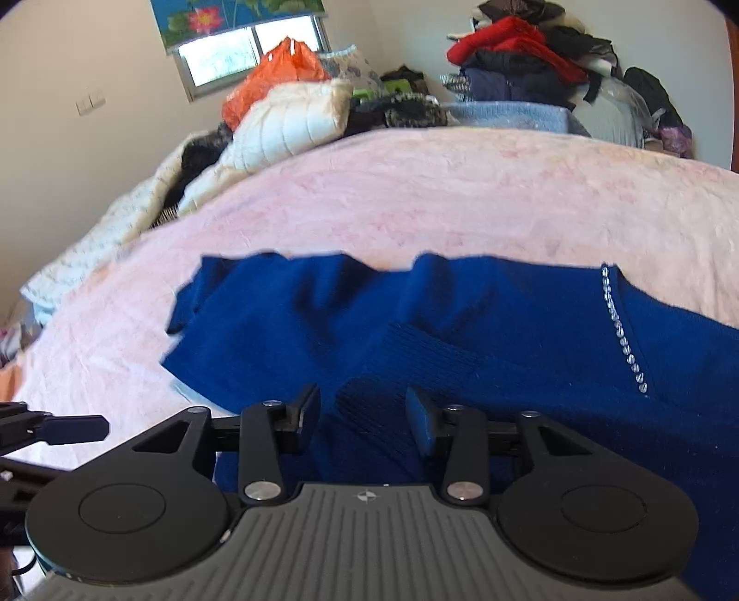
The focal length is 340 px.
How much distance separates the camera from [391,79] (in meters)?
2.15

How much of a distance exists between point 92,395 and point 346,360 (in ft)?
0.85

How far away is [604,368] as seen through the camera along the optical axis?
149mm

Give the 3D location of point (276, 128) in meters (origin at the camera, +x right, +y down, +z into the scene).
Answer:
(-0.199, -0.404, 0.681)

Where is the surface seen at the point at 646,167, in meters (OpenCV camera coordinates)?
(0.386, -0.194, 0.324)

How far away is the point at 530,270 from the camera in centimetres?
21.9

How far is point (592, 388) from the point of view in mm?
141

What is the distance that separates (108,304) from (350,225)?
0.35 m

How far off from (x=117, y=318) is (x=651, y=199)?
0.63 metres

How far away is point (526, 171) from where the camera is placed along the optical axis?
1.200 feet

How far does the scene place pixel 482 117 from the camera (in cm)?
73.8

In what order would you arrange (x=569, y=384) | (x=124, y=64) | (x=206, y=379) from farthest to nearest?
(x=124, y=64) > (x=206, y=379) > (x=569, y=384)

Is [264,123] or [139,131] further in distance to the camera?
[139,131]

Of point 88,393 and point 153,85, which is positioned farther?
point 153,85

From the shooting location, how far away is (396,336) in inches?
7.62

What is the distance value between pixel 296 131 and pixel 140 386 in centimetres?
62.4

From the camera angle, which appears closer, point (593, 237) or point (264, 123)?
point (593, 237)

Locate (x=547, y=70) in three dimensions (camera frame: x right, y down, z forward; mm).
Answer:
(817, -1070, 1107)

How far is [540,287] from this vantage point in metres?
0.20

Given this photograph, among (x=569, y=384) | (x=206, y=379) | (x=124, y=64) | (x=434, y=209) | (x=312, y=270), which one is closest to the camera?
(x=569, y=384)

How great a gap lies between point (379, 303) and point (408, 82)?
2.46 meters

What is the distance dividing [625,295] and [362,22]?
2.98 metres

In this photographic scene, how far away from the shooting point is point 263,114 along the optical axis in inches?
28.21
